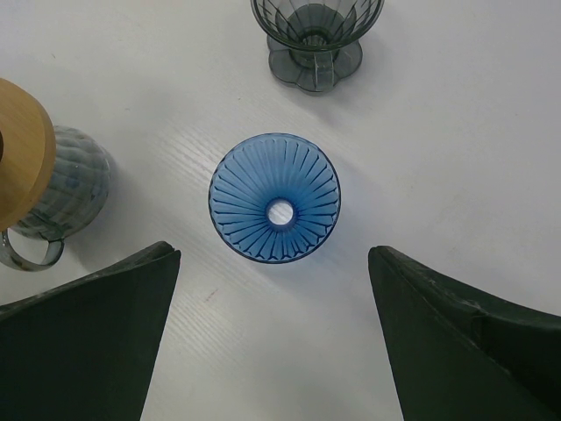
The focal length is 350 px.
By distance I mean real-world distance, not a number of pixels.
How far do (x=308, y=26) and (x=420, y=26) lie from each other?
115mm

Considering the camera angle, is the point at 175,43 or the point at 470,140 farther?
the point at 175,43

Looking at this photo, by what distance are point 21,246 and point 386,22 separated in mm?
426

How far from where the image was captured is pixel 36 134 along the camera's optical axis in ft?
0.764

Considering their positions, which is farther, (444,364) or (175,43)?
(175,43)

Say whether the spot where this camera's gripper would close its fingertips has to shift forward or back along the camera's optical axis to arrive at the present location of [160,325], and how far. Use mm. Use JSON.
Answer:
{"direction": "back", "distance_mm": 19}

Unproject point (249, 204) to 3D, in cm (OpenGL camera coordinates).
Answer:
(-2.5, 0.2, -29.2)

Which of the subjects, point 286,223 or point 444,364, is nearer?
point 444,364

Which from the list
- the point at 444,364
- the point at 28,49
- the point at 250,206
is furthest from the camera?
the point at 28,49

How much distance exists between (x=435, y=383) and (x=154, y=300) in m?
0.093

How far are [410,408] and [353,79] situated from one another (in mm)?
304

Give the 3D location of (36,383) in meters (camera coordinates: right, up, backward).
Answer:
(-0.046, -0.033, -0.064)

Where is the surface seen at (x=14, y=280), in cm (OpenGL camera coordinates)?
(-25.2, -6.9, -32.5)

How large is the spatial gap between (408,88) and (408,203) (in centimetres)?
11.4

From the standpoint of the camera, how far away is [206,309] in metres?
0.310

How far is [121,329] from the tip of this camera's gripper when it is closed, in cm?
6.9

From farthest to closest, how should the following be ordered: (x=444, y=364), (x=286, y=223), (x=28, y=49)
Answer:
(x=28, y=49), (x=286, y=223), (x=444, y=364)

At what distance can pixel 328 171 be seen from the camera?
0.248 m

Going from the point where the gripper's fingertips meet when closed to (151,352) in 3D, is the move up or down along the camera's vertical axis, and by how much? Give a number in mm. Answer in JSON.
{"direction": "down", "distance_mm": 32}

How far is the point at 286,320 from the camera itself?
0.304 meters

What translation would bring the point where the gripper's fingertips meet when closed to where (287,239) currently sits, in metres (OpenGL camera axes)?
(0.009, -0.007, -0.125)

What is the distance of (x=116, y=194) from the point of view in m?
0.334

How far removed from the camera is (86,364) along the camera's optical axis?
8.0 cm

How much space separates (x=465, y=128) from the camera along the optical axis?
0.324m

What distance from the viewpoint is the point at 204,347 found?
30.4 cm

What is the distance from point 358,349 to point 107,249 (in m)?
0.248

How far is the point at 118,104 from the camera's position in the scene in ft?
1.150
